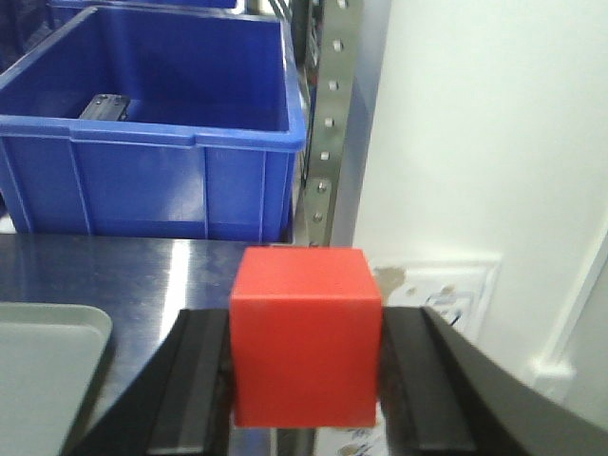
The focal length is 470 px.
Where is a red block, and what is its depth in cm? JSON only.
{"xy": [307, 304], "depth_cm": 10.3}
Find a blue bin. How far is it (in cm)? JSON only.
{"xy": [197, 165], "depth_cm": 51.0}
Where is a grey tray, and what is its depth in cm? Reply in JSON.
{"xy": [51, 342], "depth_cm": 38.9}
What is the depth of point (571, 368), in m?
1.005
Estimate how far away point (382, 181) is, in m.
0.791
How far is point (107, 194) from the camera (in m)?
0.528
